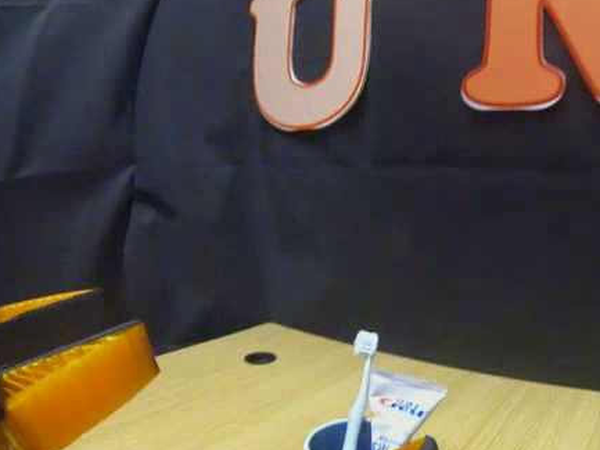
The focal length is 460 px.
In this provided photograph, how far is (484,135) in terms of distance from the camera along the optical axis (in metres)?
0.47

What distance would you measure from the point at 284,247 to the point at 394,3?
0.39 metres

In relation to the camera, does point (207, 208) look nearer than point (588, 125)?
No

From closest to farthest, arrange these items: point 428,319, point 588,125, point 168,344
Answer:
point 588,125 < point 428,319 < point 168,344

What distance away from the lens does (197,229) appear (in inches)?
27.69

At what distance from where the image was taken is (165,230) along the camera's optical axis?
2.366 ft

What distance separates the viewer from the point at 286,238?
0.63 metres

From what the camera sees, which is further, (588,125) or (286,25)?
(286,25)

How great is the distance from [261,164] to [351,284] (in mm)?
229

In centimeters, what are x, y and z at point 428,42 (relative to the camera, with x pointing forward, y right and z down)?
(50.5, 13.1, -25.4)

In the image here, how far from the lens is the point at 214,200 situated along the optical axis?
2.265ft

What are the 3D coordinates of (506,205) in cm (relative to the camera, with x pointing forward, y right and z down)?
(45.8, 22.0, -2.8)

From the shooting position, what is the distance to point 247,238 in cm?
67.5

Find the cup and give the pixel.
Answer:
[329, 449]

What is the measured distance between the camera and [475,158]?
477 millimetres

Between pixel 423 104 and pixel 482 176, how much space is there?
126 mm

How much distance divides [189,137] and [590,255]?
59.6cm

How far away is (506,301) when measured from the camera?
0.47 meters
